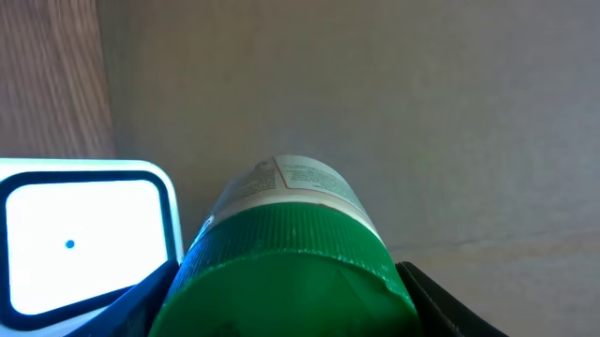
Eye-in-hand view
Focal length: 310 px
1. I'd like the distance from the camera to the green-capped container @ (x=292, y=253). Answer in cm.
6.8
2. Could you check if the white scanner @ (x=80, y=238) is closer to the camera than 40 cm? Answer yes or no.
Yes.
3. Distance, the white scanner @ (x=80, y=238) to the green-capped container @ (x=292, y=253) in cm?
14.4
